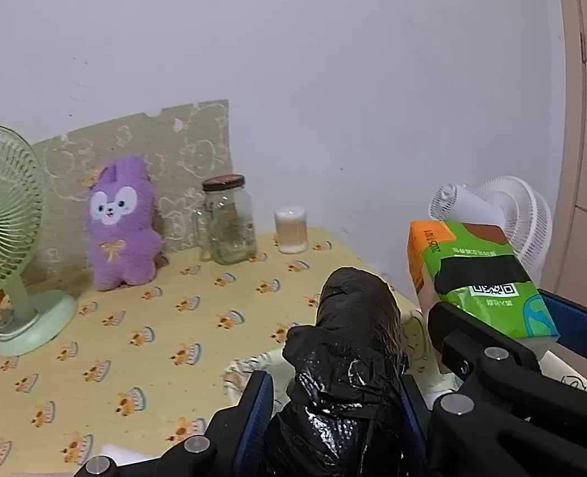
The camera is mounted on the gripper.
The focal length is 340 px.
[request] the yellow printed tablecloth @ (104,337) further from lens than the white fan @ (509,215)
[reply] no
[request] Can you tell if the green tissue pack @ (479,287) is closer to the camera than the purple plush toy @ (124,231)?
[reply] yes
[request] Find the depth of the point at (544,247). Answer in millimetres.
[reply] approximately 550 millimetres
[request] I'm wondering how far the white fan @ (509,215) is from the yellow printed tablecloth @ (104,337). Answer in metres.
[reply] approximately 0.769 metres
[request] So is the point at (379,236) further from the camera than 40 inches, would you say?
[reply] no
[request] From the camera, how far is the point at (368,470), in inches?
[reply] approximately 2.8 inches
